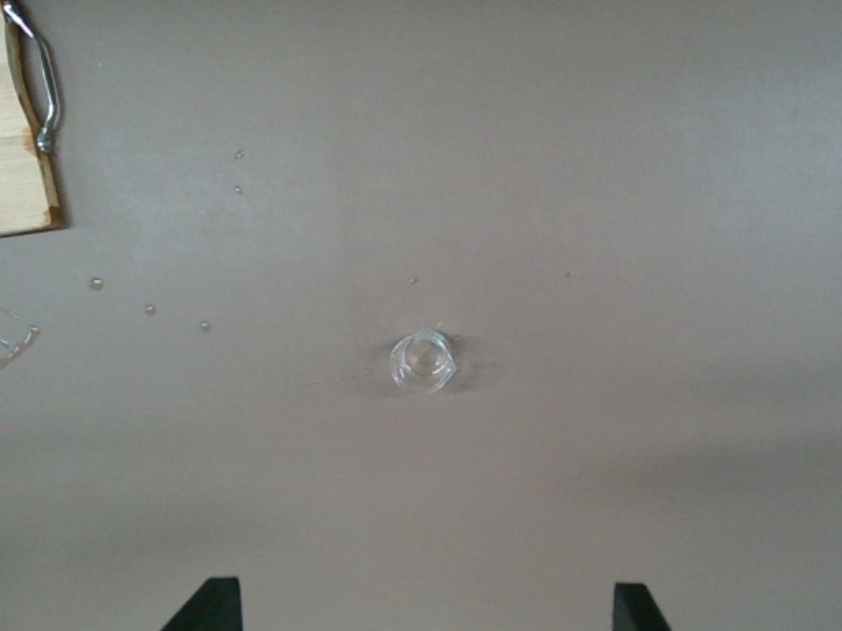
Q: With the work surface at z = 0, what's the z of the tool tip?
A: 402 mm
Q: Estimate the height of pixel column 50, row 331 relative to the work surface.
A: 0 mm
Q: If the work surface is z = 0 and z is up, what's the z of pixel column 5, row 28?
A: 16 mm
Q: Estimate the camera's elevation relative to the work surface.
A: 555 mm
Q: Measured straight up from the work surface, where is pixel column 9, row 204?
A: 16 mm
